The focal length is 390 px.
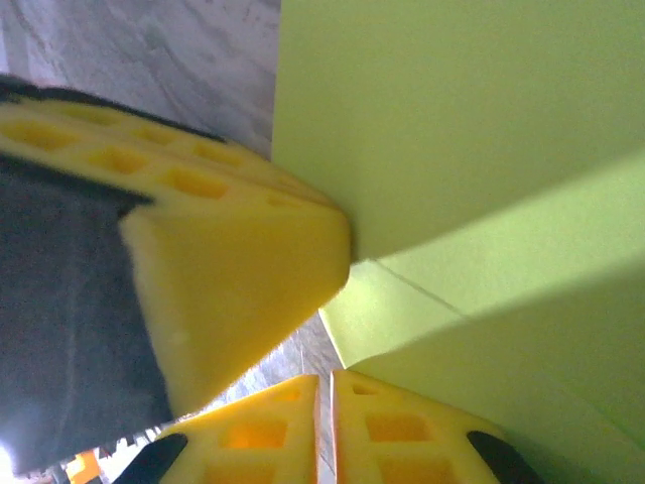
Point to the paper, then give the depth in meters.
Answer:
(454,152), 0.057 meters

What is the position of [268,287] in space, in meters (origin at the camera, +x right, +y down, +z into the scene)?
(-0.009, 0.007, 0.063)

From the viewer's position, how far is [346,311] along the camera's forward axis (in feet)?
0.276

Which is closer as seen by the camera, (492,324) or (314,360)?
(492,324)

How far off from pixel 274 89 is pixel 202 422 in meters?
0.065

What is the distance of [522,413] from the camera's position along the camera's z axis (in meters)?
0.061

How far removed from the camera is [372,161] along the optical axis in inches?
2.66

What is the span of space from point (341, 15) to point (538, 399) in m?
0.067

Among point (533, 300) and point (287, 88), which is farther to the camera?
point (287, 88)

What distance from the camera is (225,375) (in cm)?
6.2

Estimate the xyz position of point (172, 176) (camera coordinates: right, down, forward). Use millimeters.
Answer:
(-24, -11, 64)

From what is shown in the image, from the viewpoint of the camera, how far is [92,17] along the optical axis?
136mm

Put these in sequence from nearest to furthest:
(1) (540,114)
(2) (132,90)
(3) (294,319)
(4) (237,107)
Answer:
(1) (540,114) < (3) (294,319) < (4) (237,107) < (2) (132,90)

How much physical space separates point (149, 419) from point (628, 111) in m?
0.075

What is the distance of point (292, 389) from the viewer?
8.2 centimetres

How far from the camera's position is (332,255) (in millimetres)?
71

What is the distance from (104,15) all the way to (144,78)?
31mm

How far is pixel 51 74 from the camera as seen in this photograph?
7.61 inches
